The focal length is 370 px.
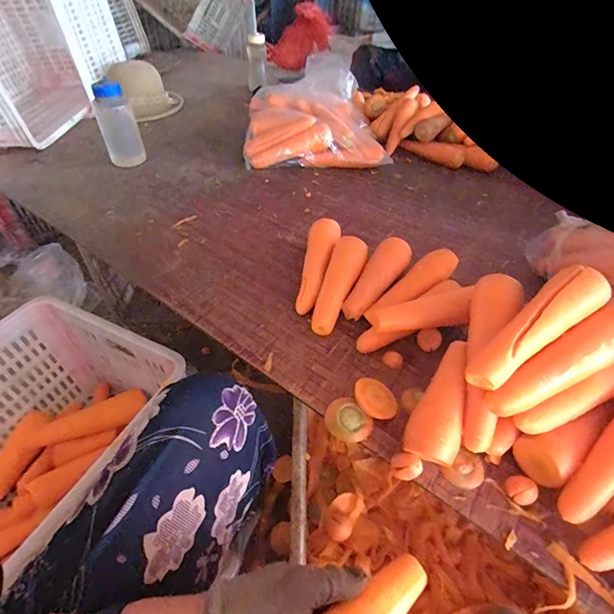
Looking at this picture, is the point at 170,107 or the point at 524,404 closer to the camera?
the point at 524,404

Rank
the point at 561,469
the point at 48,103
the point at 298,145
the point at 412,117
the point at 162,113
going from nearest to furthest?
the point at 561,469 → the point at 298,145 → the point at 412,117 → the point at 162,113 → the point at 48,103

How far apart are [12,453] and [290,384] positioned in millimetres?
574

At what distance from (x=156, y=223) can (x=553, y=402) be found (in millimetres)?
693

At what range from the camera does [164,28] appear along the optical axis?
1.68 metres

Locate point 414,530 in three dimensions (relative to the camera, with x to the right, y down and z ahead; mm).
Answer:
(147, 305, 506)

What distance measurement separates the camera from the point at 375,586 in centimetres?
31.1

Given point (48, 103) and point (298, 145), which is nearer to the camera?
point (298, 145)

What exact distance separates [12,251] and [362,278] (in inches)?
45.72

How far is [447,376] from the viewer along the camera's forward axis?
43.2 centimetres

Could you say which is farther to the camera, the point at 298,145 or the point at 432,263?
the point at 298,145

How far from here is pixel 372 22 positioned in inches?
90.14

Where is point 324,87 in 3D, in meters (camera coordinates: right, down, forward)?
(0.050, -0.628, 1.064)

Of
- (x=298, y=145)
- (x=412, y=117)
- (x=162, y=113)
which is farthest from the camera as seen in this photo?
(x=162, y=113)

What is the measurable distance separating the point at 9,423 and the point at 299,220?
684mm

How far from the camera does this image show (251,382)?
90.6 cm

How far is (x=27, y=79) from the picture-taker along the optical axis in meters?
1.20

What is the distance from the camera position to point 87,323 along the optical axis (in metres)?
0.67

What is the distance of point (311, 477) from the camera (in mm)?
559

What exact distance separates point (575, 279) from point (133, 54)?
177.0 cm

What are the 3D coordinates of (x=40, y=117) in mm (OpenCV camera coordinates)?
(-927, -659, 1291)

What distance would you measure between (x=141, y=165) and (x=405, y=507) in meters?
0.90

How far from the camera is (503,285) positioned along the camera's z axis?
0.44 metres
